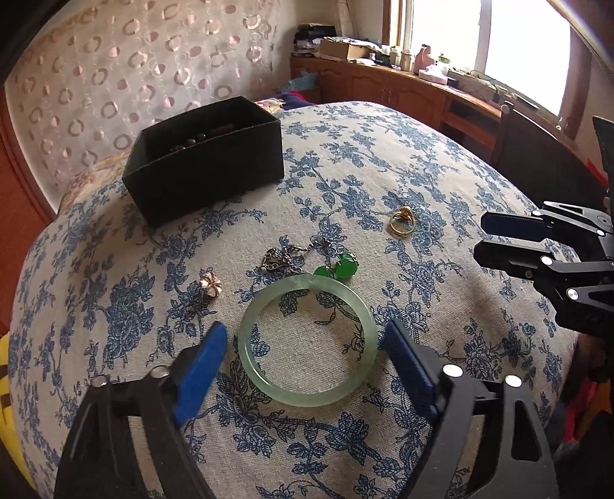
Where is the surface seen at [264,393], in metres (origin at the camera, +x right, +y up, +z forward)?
(-0.020, -0.064, 0.100)

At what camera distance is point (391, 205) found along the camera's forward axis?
18.1 centimetres

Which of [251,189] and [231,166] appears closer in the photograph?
[231,166]

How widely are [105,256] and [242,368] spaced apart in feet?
0.544

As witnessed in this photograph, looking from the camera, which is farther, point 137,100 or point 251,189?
point 137,100

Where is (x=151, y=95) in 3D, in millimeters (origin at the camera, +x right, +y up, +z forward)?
(-1209, 1287, 1186)

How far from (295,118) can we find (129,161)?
24.3 cm

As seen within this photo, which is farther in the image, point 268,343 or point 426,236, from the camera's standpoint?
point 426,236

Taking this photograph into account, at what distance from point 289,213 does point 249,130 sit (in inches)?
2.79

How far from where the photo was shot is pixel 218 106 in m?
0.217

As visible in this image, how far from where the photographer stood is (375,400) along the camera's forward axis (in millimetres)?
99

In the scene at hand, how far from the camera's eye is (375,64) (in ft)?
3.764

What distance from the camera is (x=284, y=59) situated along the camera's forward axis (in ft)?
5.034

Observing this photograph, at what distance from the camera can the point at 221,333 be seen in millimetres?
109

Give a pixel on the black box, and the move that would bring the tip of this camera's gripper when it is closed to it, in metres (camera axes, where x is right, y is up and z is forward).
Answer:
(207, 161), offset (-0.073, 0.109, 0.023)

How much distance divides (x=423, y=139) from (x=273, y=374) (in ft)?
1.093

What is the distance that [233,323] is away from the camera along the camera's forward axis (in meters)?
0.125

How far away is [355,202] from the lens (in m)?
0.184

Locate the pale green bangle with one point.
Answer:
(307, 340)
